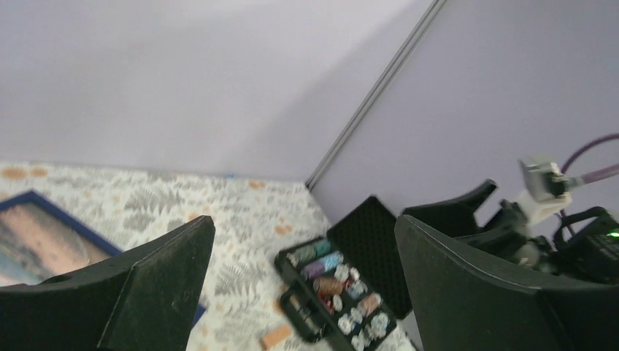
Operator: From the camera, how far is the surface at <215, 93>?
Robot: 81.2 centimetres
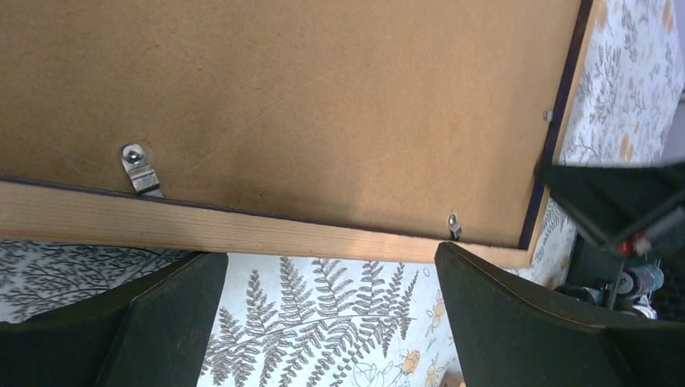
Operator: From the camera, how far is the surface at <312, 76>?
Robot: 15.8 centimetres
